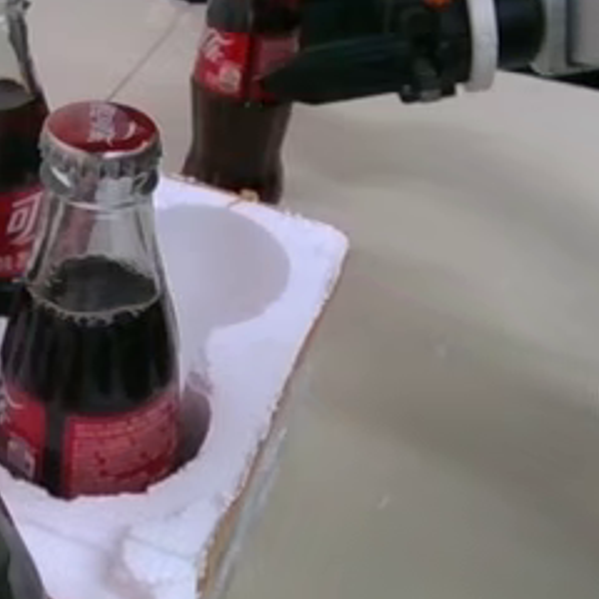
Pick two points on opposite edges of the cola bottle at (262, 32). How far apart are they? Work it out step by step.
Physical size ≈ 4.6 cm
Endpoints: (205, 26), (297, 36)
Size in pixels = √((297 - 205)² + (36 - 26)²) = 93 px
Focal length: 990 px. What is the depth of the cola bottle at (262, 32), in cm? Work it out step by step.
Distance = focal length × physical size / size in pixels = 990 × 4.6 / 93 = 49.0 cm
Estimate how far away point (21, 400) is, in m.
0.263
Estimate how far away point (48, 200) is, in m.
0.245
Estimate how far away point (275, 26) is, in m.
0.465
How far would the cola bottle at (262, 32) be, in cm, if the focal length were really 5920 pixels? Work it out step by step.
Distance = focal length × physical size / size in pixels = 5920 × 4.6 / 93 = 292.8 cm
